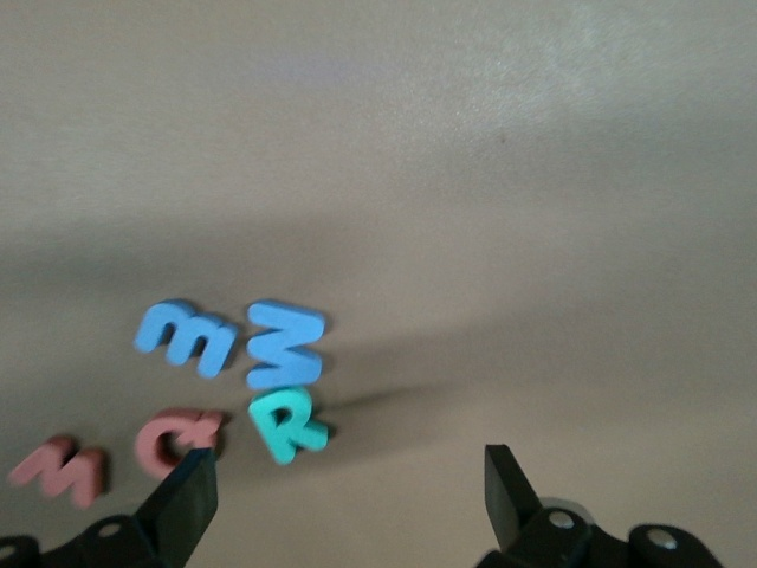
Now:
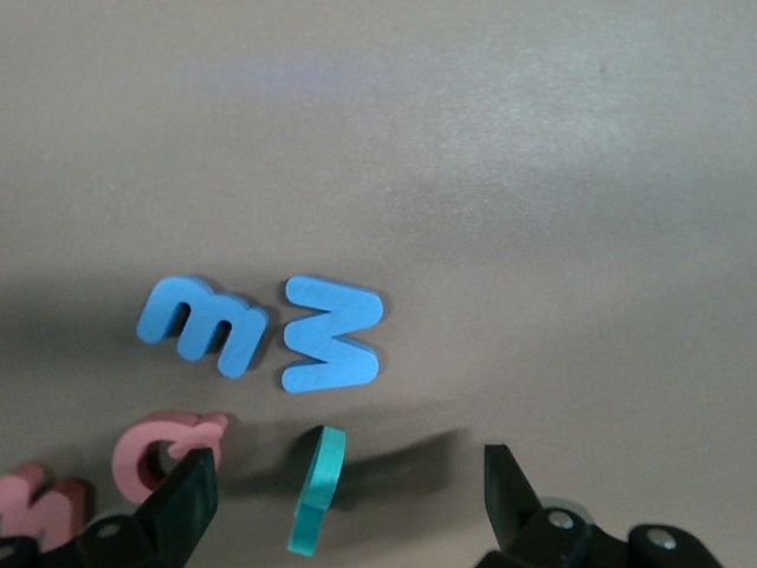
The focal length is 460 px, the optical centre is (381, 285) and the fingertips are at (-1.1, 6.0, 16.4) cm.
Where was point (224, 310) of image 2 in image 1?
[201, 328]
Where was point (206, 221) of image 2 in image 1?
[186, 258]
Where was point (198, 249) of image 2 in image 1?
[180, 279]
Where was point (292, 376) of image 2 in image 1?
[255, 377]
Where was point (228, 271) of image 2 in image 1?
[205, 296]
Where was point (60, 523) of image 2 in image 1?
[84, 482]
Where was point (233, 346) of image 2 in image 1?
[209, 355]
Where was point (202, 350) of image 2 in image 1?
[186, 357]
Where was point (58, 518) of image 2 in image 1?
[82, 478]
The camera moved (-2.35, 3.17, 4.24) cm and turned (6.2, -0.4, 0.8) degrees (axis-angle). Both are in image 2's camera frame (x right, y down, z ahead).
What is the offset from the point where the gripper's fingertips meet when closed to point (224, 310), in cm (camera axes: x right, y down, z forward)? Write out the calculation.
Same point in image 1: (201, 328)
Lens distortion: small
With the camera's turn undone = (201, 328) rotated by (-6.2, 0.4, -0.8) degrees = (203, 381)
Disparity in y = 381 - 310 = 71 px
Pixels from centre = 381 - 285 = 96 px
Depth = (focal length × move down - pixels from centre × move ahead) / disparity = (460 × 3.17 - 96 × 4.24) / 71 = (1458.2 - 407.04) / 71 = 1051.16 / 71 = 14.8 cm
Right of the camera = (x - centre x) × depth / focal length = (224 - 381) × 14.8 / 460 = -5.1 cm
Down from the camera = (y - centre y) × depth / focal length = (310 - 285) × 14.8 / 460 = 0.8 cm
Offset = (right, down, depth) - fingertips = (-5.1, 0.8, 14.8) - (-1.1, 6.0, 16.4) = (-4.0, -5.2, -1.6) cm
Between the fingers? no
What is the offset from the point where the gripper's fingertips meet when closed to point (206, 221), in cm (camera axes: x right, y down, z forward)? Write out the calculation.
Same point in image 1: (186, 258)
Lens distortion: small
With the camera's turn undone = (186, 258) rotated by (-6.2, 0.4, -0.8) degrees = (190, 311)
Disparity in y = 311 - 221 = 90 px
Pixels from centre = 311 - 285 = 26 px
Depth = (focal length × move down - pixels from centre × move ahead) / disparity = (460 × 3.17 - 26 × 4.24) / 90 = (1458.2 - 110.24) / 90 = 1347.96 / 90 = 15.0 cm
Right of the camera = (x - centre x) × depth / focal length = (206 - 381) × 15.0 / 460 = -5.7 cm
Down from the camera = (y - centre y) × depth / focal length = (221 - 285) × 15.0 / 460 = -2.1 cm
Offset = (right, down, depth) - fingertips = (-5.7, -2.1, 15.0) - (-1.1, 6.0, 16.4) = (-4.6, -8.1, -1.4) cm
Between the fingers? no
